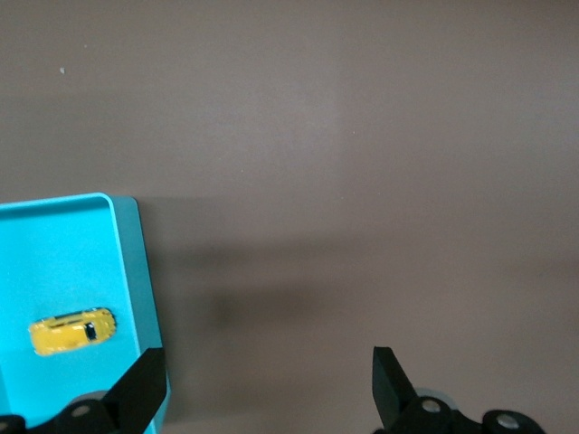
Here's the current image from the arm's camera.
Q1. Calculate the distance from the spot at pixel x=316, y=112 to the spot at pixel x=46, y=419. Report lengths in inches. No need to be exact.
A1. approximately 23in

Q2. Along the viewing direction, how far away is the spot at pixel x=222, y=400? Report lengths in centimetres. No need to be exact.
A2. approximately 54cm

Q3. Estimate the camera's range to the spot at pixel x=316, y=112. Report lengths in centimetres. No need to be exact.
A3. approximately 49cm

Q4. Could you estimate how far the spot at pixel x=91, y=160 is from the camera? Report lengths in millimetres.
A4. approximately 470mm

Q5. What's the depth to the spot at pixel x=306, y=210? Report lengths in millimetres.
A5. approximately 507mm

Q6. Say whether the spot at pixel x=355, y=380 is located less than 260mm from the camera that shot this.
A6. no

